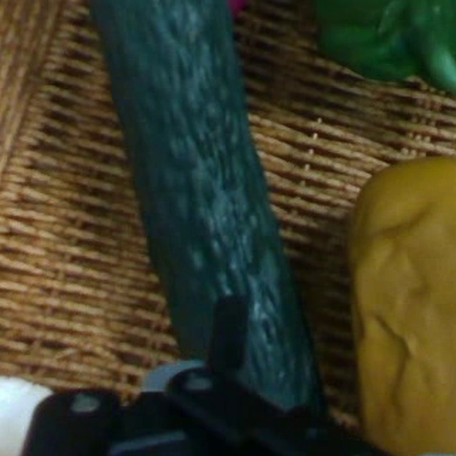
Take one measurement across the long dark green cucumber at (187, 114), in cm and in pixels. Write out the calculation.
Real size ≈ 3.1 cm
Opposite edges: (124, 129), (244, 101)
Apparent size = √((244 − 124)² + (129 − 101)²) = 123 px
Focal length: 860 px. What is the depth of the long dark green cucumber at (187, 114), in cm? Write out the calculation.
Distance = focal length × real size ÷ apparent size = 860 × 3.1 ÷ 123 = 21.7 cm
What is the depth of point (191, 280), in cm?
21.2
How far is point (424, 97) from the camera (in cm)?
26.9
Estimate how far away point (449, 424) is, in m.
0.190
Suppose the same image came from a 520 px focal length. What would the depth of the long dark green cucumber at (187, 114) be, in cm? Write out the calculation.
Distance = focal length × real size ÷ apparent size = 520 × 3.1 ÷ 123 = 13.1 cm
